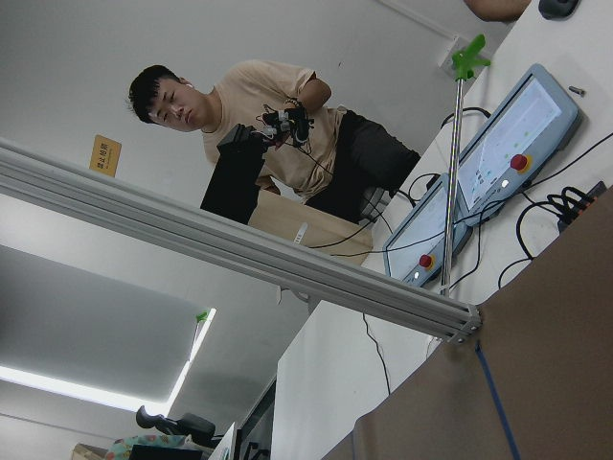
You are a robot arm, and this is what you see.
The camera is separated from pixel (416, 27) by 87.0 in.
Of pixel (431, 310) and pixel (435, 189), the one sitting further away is pixel (435, 189).
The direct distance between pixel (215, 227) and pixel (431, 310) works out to 13.1 in.
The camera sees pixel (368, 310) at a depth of 25.6 in.
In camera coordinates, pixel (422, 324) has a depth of 26.2 in.
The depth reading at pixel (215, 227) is 22.3 in.
